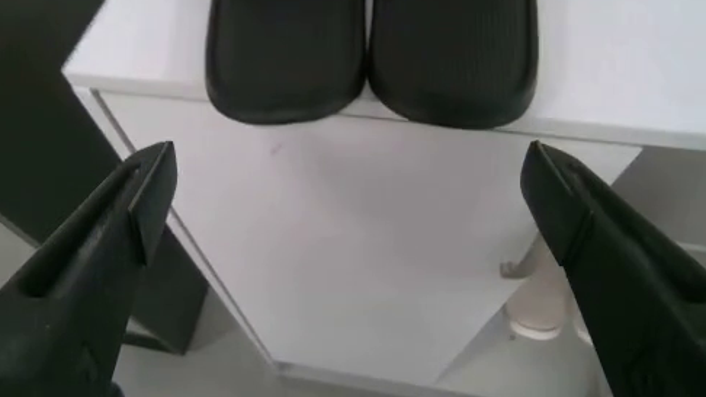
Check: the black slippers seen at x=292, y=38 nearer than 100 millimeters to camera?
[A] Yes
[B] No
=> [B] No
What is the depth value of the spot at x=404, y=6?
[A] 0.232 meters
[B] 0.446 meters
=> [A] 0.232 meters
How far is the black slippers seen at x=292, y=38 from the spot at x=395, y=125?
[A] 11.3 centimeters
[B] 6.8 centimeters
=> [B] 6.8 centimeters
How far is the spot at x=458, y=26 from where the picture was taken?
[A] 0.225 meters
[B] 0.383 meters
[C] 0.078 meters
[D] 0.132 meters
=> [A] 0.225 meters
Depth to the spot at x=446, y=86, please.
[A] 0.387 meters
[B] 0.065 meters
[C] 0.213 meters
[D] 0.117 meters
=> [C] 0.213 meters
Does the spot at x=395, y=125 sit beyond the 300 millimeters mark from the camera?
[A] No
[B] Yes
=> [A] No
